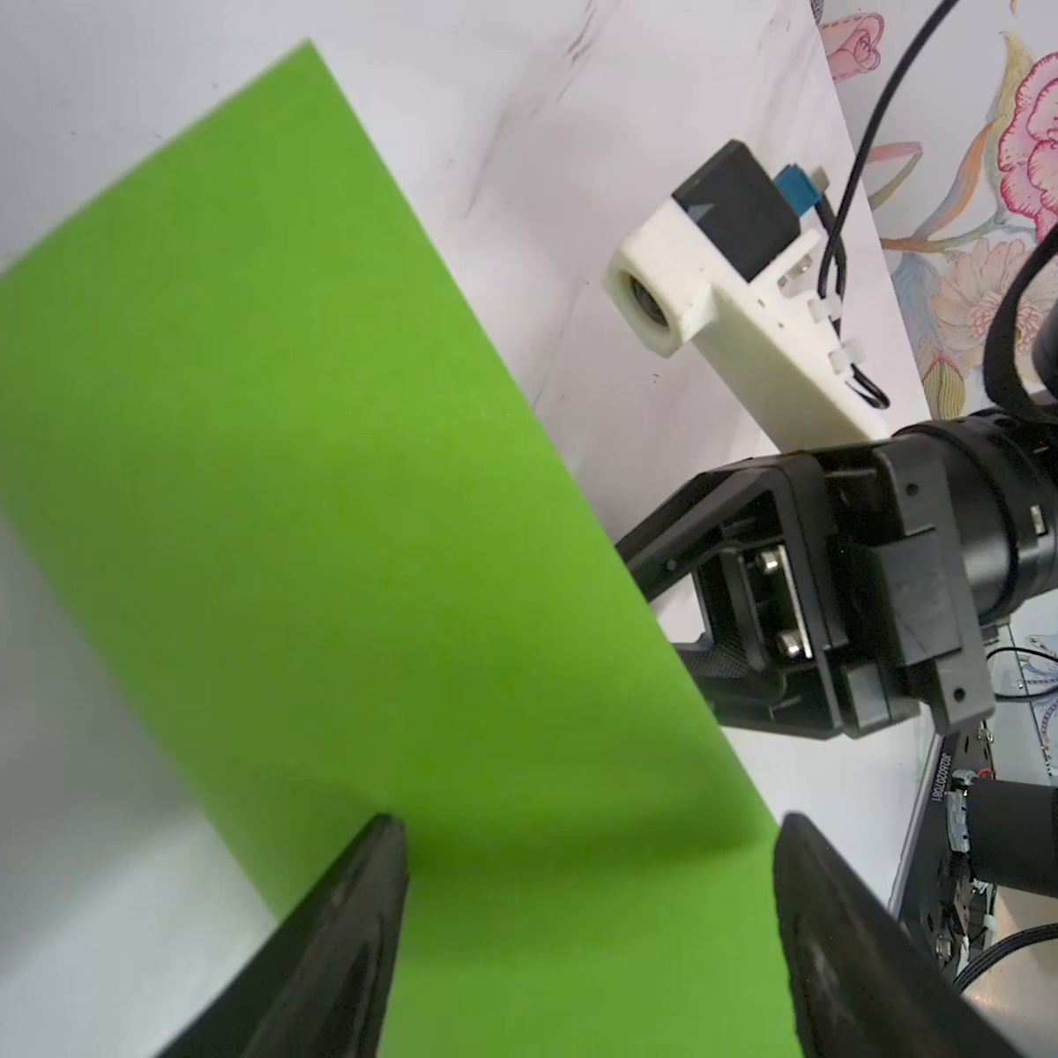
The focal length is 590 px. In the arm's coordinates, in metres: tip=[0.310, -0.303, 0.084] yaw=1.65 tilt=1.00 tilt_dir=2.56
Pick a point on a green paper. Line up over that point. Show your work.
Green paper: at (226, 398)
Spot straight below the gripper: (565, 851)
Error right in the image: about -0.053 m
Error up in the image: about 0.064 m
Image right, in the arm's axes = (cos(yaw), sin(yaw)) = (cos(1.65), sin(1.65)) = (-0.079, 0.997)
Image up, in the arm's axes = (-sin(yaw), cos(yaw)) = (-0.997, -0.079)
Move = error right * image right + error up * image up = -0.053 * (-0.079, 0.997) + 0.064 * (-0.997, -0.079) = (-0.060, -0.058) m
New position = tip + move = (0.310, -0.303) + (-0.060, -0.058) = (0.250, -0.361) m
Length of the move = sqrt((-0.060)^2 + (-0.058)^2) = 0.083 m
Lined up before the move (within 0.02 m)? 0.083 >= 0.02, so no
